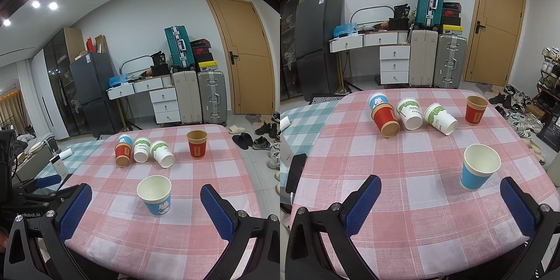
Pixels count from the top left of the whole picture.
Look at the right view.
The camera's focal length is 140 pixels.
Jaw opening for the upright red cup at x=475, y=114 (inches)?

Roughly 2.4 inches

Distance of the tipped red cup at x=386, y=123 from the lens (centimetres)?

Roughly 35.6 centimetres

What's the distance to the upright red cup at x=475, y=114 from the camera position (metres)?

Roughly 0.453 metres

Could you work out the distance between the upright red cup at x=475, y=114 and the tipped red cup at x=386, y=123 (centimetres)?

Roughly 27.7 centimetres

